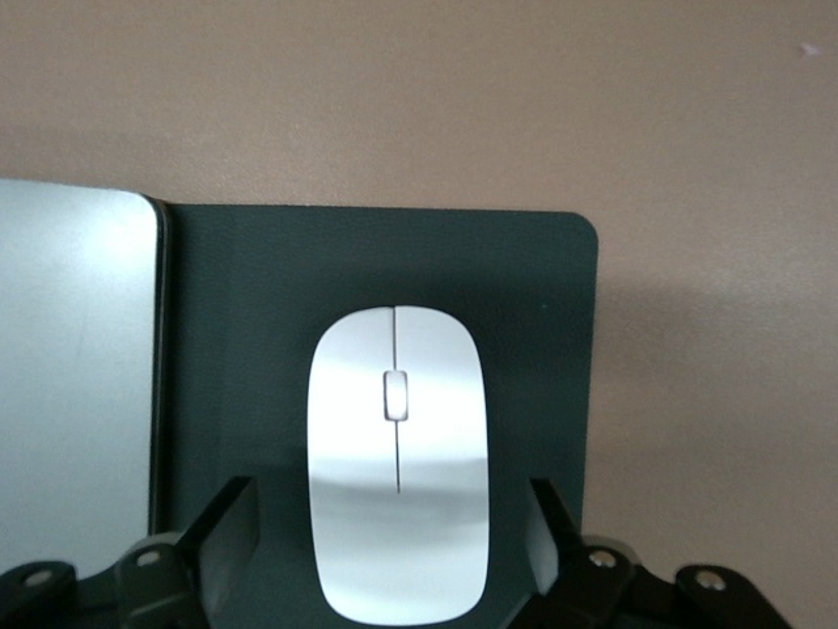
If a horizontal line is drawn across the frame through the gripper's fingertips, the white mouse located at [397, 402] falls above it.
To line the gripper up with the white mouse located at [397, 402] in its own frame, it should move 0.2 centimeters right and 3.4 centimeters up.
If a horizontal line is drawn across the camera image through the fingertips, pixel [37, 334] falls above it.
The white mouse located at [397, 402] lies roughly 3.5 centimeters from the fingertips.
